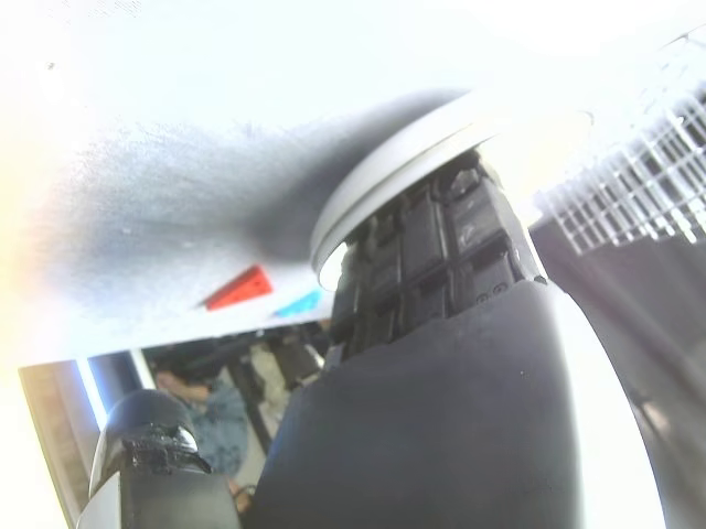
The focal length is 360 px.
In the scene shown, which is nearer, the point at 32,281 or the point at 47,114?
the point at 47,114

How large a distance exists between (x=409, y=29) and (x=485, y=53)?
0.053 m

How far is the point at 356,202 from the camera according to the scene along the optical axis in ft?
0.519

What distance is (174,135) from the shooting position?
0.118 m

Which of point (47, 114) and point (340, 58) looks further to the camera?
point (340, 58)

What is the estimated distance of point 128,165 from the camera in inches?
4.68

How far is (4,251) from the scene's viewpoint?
120 millimetres

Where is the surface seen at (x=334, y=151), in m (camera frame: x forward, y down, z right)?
(0.176, -0.063, -0.021)

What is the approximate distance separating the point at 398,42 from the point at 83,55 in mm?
99

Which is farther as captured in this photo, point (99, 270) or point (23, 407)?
point (23, 407)

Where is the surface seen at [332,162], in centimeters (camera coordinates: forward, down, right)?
(18.4, -6.1, -2.3)

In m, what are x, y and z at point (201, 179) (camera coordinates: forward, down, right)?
(0.145, -0.041, -0.071)

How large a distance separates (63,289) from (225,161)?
0.096 m

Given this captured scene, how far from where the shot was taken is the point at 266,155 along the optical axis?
0.153m

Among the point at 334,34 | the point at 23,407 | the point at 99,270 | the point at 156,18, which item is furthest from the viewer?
the point at 23,407

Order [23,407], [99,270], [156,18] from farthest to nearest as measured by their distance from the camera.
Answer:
[23,407] → [99,270] → [156,18]

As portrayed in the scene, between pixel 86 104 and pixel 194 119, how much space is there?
0.031m

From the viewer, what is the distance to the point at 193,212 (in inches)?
6.36

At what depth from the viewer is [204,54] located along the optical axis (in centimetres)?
9.9

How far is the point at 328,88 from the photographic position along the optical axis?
137 millimetres

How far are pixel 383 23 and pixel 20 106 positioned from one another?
106 mm

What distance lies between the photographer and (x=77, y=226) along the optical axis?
13.0cm
